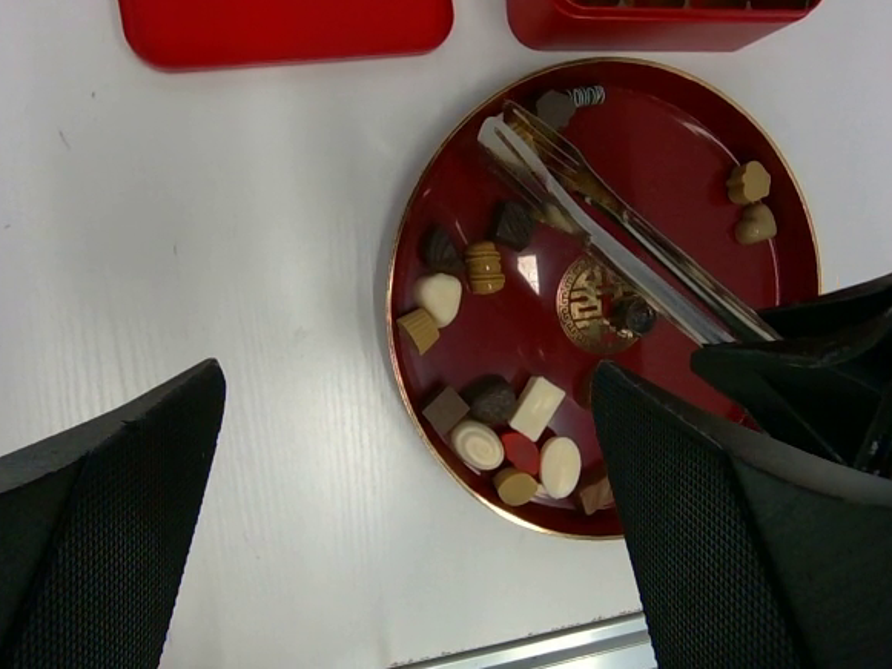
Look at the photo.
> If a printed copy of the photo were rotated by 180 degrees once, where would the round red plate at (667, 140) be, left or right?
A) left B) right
A
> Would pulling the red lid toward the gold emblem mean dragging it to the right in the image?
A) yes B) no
A
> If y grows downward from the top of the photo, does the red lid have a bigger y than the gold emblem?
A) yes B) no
B
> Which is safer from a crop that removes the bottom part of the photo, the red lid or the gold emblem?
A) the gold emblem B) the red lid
B
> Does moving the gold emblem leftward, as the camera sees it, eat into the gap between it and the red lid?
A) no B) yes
B
